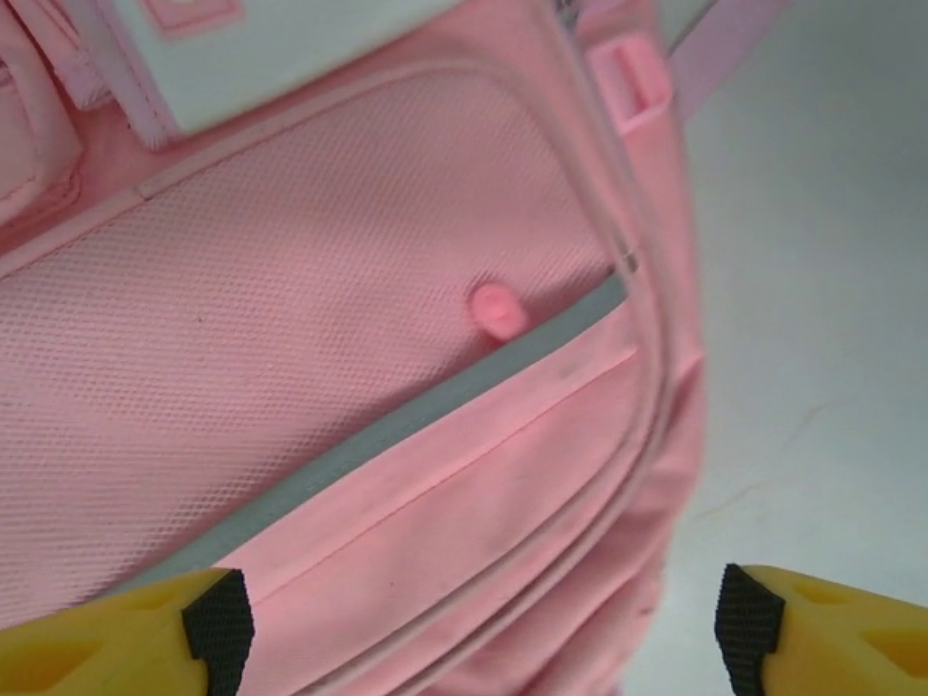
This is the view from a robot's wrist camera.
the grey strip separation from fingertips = 92 millimetres
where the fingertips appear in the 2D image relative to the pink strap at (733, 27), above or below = Below
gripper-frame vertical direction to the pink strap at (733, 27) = Up
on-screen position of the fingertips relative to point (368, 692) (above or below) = Above
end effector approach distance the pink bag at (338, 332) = 95 millimetres
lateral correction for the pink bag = Left
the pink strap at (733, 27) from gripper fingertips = 306 millimetres
